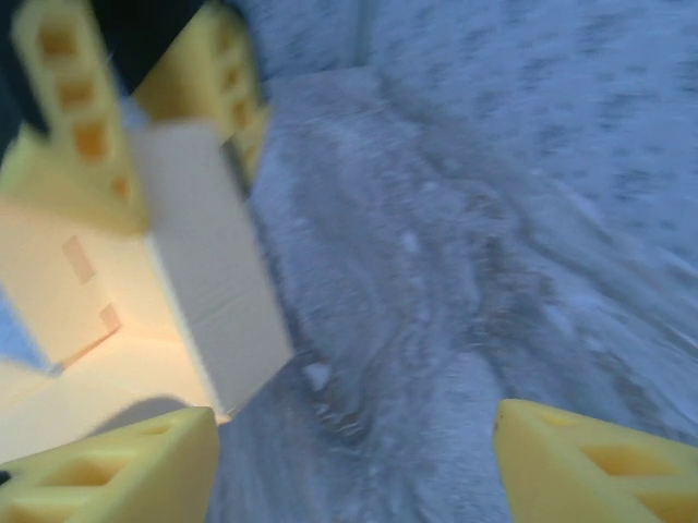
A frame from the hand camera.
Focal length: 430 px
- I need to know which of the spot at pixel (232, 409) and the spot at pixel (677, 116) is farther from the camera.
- The spot at pixel (677, 116).
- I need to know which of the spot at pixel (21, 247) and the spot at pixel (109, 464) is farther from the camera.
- The spot at pixel (21, 247).
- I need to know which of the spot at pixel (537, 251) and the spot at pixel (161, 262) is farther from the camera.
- The spot at pixel (537, 251).
